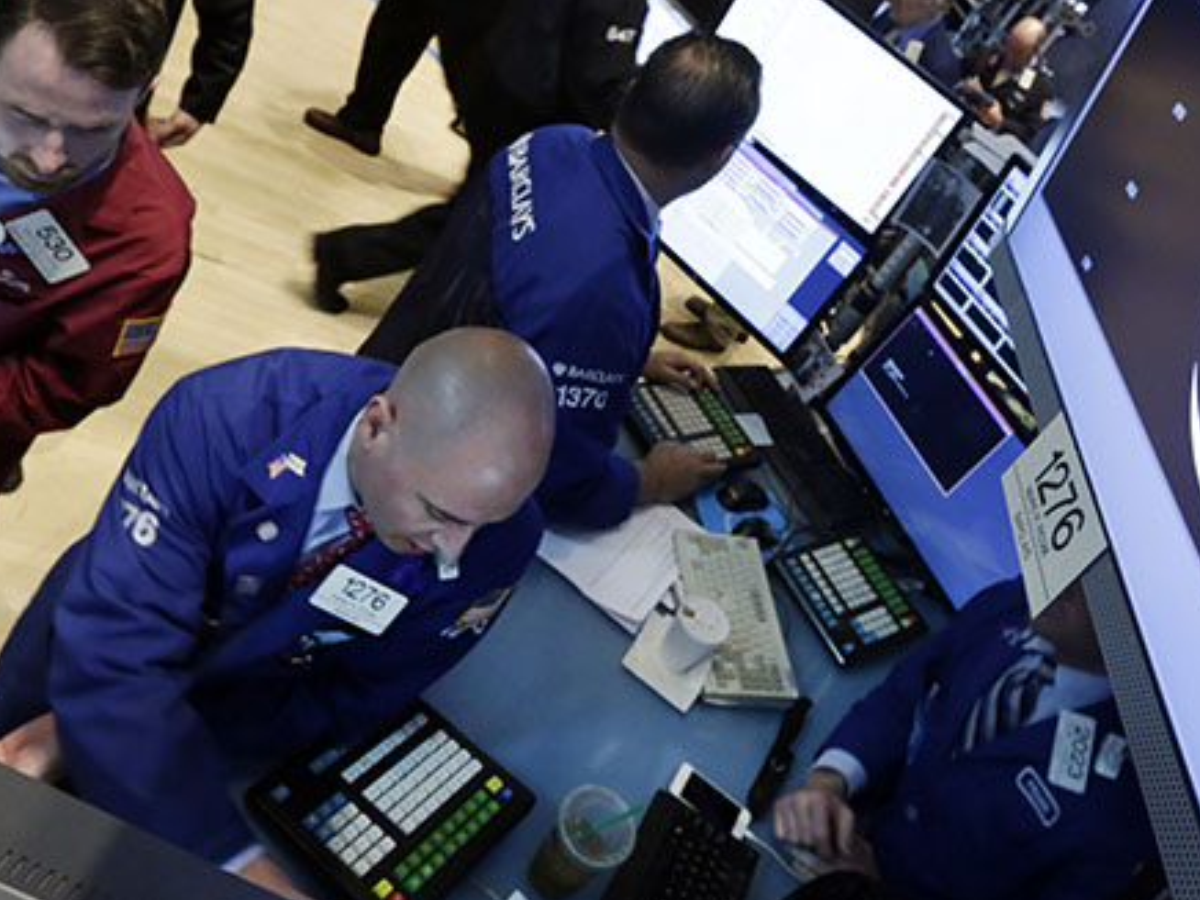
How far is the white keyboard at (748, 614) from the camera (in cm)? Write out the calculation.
Endpoints: (711, 532), (754, 707)
Real size ≈ 31.8 cm
Size in the image = sqrt((754 - 711)^2 + (707 - 532)^2) = 180 px
Focal length ≈ 1090 px
Depth = focal length * real size / size in the image = 1090 * 31.8 / 180 = 192.6 cm
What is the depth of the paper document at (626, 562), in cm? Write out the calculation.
Endpoints: (546, 533), (647, 618)
Real size ≈ 23.3 cm
Size in the image = sqrt((647 - 546)^2 + (618 - 533)^2) = 132 px
Depth = focal length * real size / size in the image = 1090 * 23.3 / 132 = 192.4 cm
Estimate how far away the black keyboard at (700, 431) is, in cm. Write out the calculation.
Endpoints: (631, 408), (771, 445)
Real size ≈ 30.8 cm
Size in the image = sqrt((771 - 631)^2 + (445 - 408)^2) = 145 px
Depth = focal length * real size / size in the image = 1090 * 30.8 / 145 = 231.5 cm
